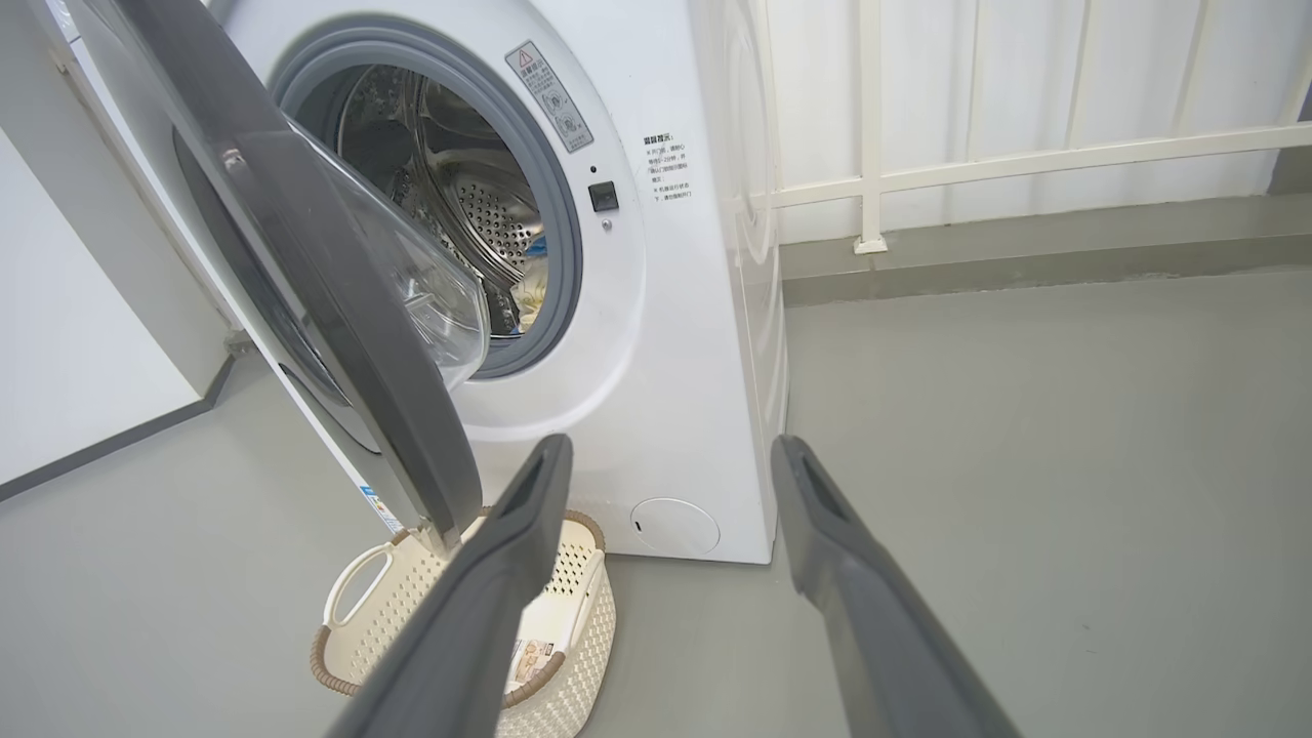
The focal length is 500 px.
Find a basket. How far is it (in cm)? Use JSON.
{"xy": [539, 710], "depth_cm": 40.5}
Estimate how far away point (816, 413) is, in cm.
84.2
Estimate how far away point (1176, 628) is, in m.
0.45
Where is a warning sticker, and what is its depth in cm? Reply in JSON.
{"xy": [526, 59], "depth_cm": 36.1}
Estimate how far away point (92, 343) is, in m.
1.22
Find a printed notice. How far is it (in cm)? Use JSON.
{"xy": [667, 152], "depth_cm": 35.7}
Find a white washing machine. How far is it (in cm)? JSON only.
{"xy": [554, 116], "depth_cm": 37.9}
